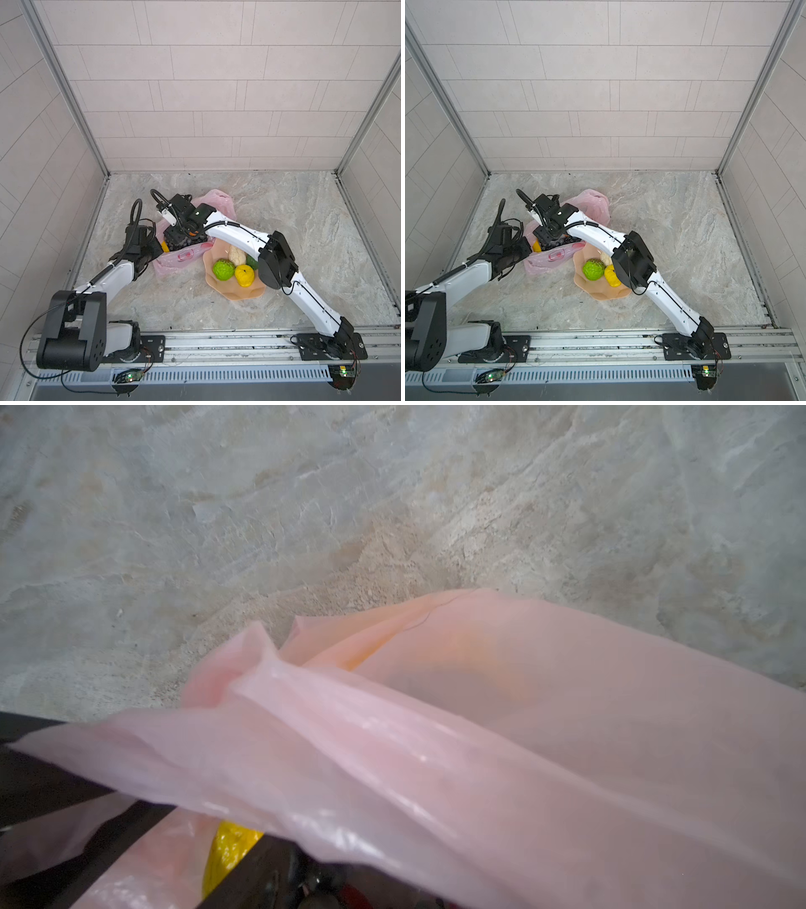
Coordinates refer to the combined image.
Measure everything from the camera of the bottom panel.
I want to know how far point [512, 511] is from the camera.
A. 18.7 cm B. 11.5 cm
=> A
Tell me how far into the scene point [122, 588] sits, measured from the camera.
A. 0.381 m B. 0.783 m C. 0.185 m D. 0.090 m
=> C
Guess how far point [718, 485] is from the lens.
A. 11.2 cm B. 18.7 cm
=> B
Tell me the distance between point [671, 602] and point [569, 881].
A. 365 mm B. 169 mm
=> B
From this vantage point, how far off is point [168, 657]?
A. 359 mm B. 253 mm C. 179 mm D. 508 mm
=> C
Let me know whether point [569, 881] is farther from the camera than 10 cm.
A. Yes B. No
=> A
